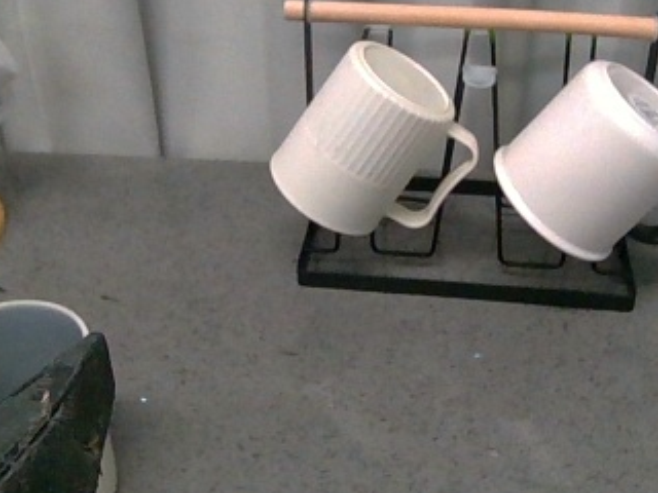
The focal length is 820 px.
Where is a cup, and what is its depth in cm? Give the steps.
Location: (379, 116)
Endpoints: (323, 227), (433, 78)
Size in the image = √((433 - 323)² + (227 - 78)²) = 185 px
Physical size ≈ 11.4 cm
Depth = focal length × physical size / size in the image = 820 × 11.4 / 185 = 50.5 cm
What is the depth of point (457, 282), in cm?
54.6
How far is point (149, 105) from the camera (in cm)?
69.9
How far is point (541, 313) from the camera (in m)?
0.54
